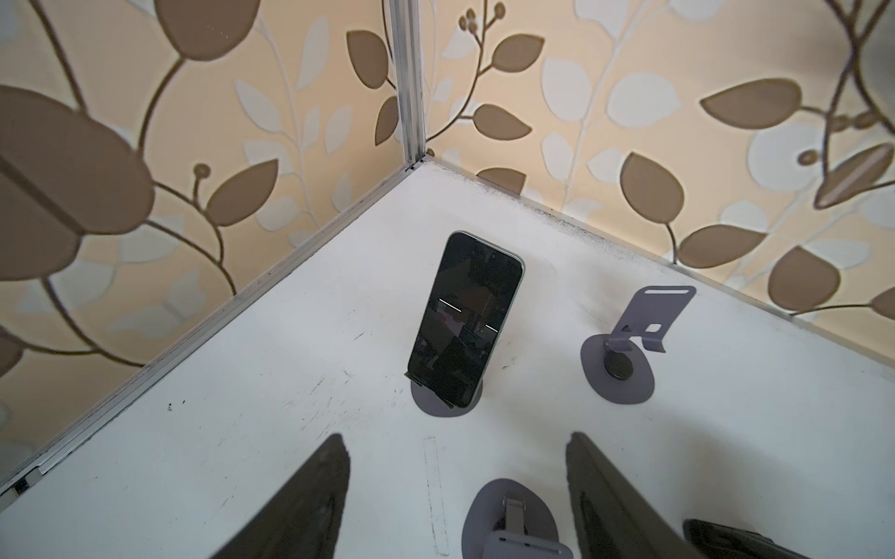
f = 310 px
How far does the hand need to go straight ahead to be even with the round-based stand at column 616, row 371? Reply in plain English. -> Around 21.8 cm forward.
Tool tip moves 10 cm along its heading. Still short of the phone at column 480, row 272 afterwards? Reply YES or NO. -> YES
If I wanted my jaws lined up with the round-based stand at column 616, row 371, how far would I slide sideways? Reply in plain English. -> Roughly 19.0 cm right.
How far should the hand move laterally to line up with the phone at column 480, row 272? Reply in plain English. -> It comes to 2.1 cm right.
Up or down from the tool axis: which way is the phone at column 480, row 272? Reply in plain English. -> You'd move down.
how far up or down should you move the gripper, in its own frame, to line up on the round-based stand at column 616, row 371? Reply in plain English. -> It's 17.9 cm down in the gripper's frame.
